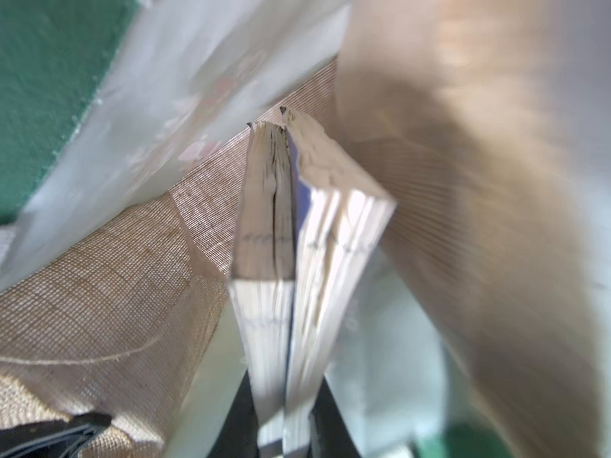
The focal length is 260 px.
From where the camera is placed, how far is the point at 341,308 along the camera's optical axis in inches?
2.36

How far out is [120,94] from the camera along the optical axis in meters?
0.058

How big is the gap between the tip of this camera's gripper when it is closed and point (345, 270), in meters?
0.059

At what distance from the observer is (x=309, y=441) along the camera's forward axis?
7.4cm

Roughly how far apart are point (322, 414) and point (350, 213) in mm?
52

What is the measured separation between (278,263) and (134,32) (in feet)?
0.181

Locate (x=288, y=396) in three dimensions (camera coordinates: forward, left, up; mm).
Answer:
(66, 5, -40)

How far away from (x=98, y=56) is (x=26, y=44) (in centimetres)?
1.1

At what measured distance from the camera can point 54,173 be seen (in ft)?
0.201

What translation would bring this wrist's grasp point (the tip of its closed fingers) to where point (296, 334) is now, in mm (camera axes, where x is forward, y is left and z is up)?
(-36, -6, 27)

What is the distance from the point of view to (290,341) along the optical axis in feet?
0.197

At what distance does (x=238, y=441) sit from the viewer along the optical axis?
0.060 m

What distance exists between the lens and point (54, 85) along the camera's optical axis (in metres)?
0.050

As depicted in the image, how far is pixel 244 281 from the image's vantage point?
0.051 m

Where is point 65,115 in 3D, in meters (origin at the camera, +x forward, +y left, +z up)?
(0.054, 0.056, 0.025)

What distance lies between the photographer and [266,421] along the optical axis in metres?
0.067

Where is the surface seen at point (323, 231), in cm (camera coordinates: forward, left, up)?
(5.3, -0.3, 0.0)

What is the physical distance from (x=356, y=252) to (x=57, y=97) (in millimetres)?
73
